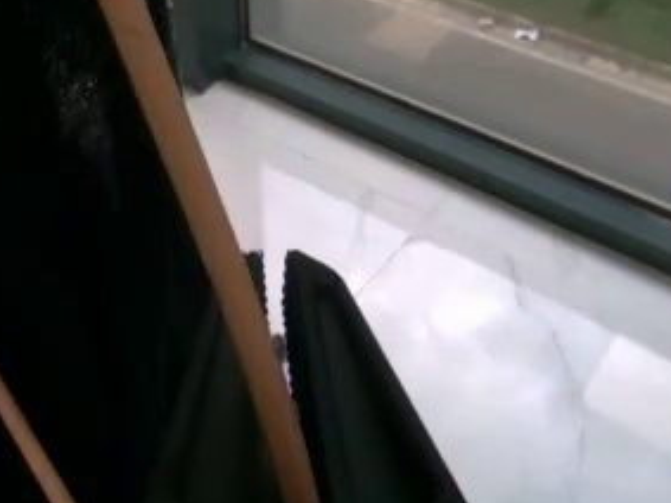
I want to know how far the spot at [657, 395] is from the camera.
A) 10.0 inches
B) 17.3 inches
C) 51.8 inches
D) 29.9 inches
C) 51.8 inches
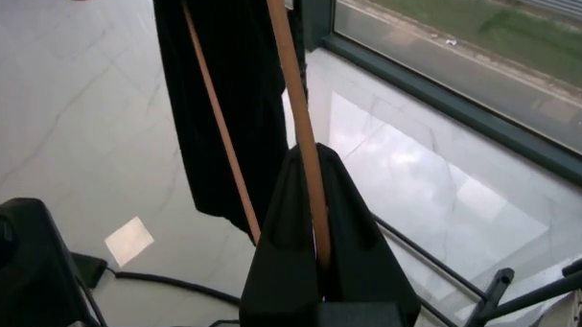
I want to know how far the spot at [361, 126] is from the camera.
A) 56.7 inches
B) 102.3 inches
A) 56.7 inches
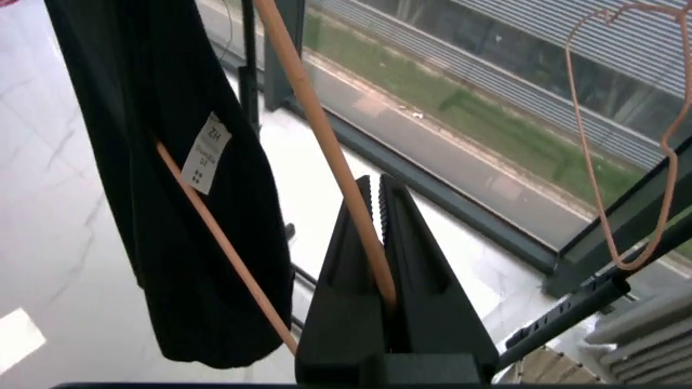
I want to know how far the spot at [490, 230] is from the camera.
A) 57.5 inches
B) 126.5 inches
A) 57.5 inches
